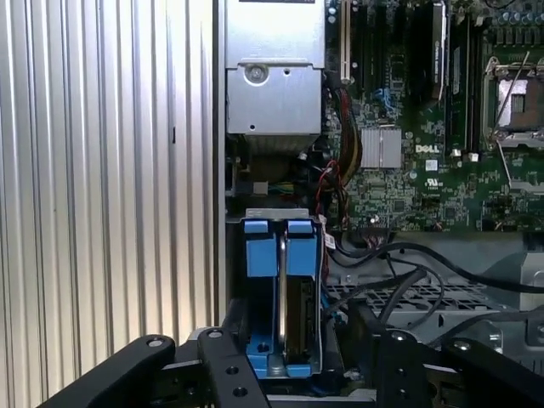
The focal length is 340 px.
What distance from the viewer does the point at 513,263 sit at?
0.311m

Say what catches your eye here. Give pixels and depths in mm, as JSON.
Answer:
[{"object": "disk", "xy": [297, 315], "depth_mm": 245}]

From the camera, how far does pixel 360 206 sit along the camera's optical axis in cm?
37.5

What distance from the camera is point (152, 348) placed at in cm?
9.8

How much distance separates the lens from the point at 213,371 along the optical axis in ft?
0.283

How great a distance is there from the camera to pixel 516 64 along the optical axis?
0.367 meters

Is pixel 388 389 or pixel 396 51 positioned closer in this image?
pixel 388 389

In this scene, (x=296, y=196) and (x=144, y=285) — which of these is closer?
(x=296, y=196)

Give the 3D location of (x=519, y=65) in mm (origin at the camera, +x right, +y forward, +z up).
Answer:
(275, 368, 159)

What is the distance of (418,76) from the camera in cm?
33.5

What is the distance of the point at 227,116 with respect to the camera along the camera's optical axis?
0.736 ft

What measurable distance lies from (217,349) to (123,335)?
347 millimetres

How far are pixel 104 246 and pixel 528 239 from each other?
493mm

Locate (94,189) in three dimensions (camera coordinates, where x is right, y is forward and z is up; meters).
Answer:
(-0.203, 0.384, 0.021)

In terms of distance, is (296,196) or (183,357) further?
(296,196)

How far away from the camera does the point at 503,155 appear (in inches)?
14.82

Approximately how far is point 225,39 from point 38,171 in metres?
0.295

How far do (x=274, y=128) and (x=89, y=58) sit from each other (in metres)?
0.286
